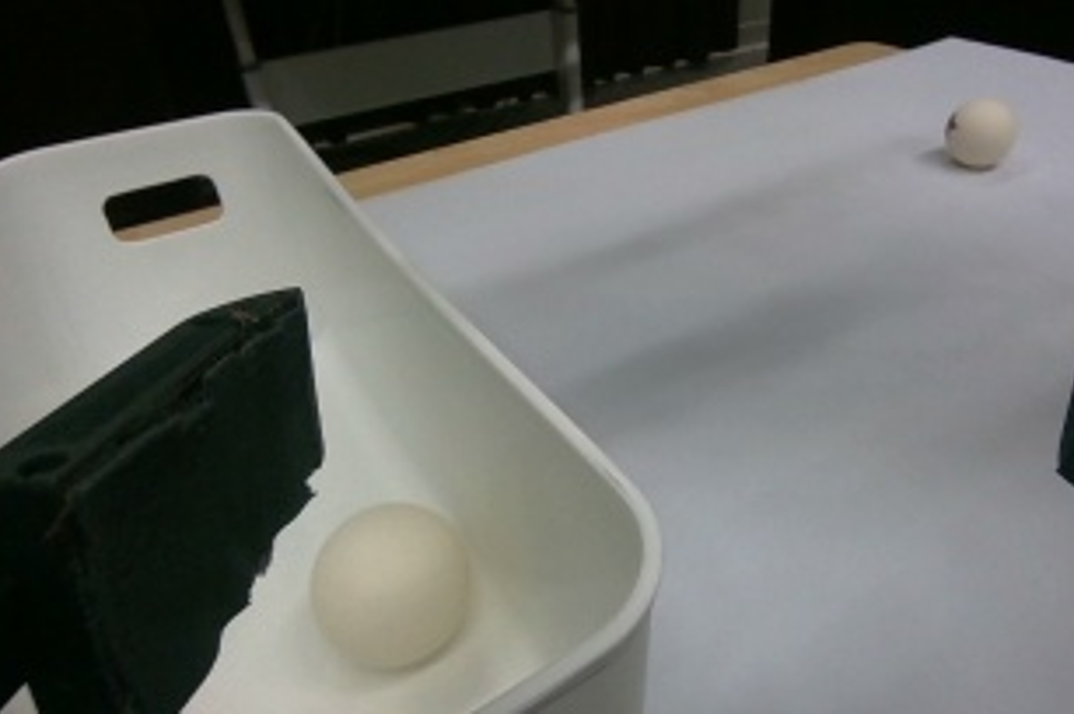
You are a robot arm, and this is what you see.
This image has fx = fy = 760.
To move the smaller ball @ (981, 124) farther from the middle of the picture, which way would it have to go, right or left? right
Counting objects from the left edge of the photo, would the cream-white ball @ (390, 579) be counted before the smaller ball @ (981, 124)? yes
